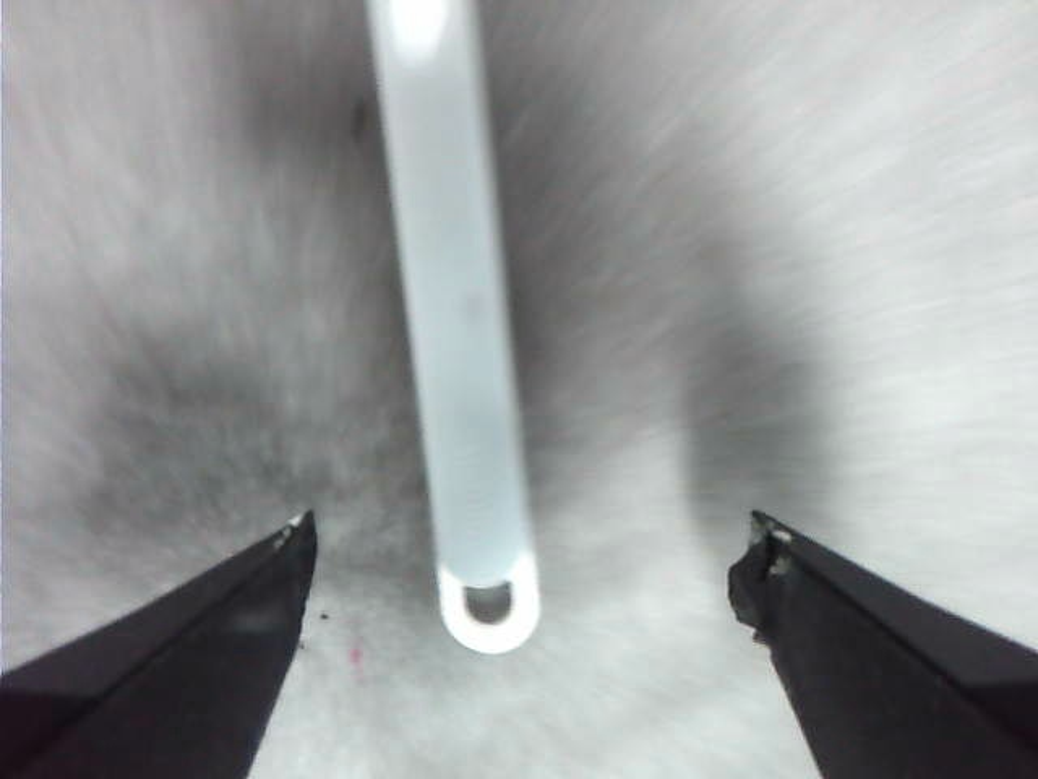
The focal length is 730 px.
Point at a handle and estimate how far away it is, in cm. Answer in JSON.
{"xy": [453, 323], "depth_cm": 15.6}
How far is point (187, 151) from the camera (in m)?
0.153
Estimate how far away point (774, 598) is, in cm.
12.0
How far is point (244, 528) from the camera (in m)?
0.150
